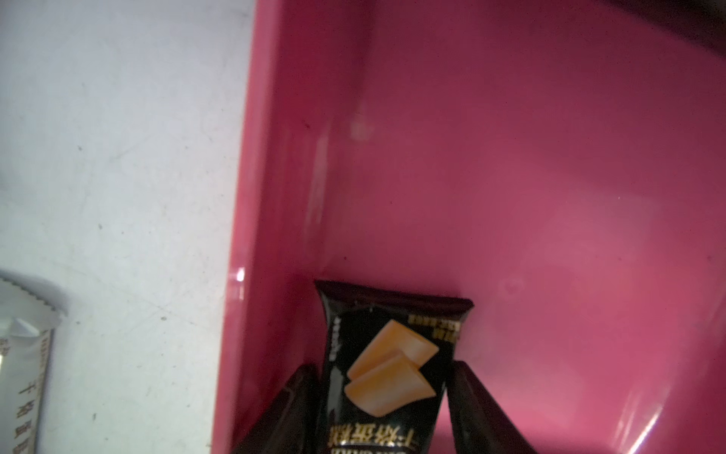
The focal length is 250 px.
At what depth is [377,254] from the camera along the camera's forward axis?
3.61 inches

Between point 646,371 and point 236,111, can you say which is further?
point 646,371

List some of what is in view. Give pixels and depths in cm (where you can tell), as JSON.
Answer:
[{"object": "drawer", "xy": [275, 197]}, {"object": "black packet", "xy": [388, 373], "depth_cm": 7.4}]

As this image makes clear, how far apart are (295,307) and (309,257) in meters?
0.02

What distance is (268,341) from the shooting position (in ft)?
0.30

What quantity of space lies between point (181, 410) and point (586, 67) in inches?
7.71

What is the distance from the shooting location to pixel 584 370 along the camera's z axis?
0.360 ft

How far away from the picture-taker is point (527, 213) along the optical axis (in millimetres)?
95

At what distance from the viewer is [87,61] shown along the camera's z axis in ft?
0.27

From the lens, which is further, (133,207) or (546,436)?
(546,436)

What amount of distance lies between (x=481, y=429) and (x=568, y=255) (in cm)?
7.3

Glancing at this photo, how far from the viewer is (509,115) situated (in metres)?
0.09

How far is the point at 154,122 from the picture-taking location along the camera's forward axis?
0.280 feet

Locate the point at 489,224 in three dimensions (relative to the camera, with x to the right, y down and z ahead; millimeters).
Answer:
(43, -1, 94)

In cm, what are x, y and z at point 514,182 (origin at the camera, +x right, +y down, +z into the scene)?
(5.2, -1.5, 9.3)

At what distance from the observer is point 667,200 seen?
9.9 cm

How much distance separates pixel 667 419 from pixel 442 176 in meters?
0.15
